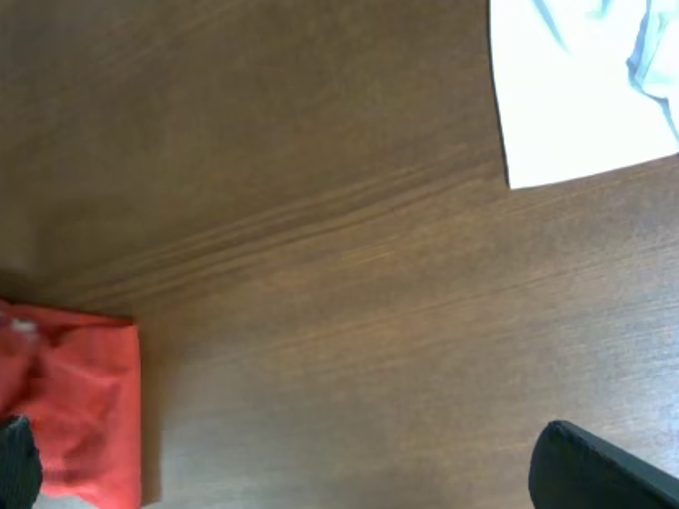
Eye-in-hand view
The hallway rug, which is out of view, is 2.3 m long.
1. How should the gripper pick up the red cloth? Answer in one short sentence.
Pinch a raised fold of the fabric gently and lift it slowly.
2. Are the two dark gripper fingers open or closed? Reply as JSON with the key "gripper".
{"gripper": "open"}
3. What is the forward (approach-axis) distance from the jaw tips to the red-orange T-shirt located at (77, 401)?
10.8 inches
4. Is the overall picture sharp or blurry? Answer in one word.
Blurry
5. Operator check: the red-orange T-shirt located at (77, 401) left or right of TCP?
left
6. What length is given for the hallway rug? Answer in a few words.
2.3 m long
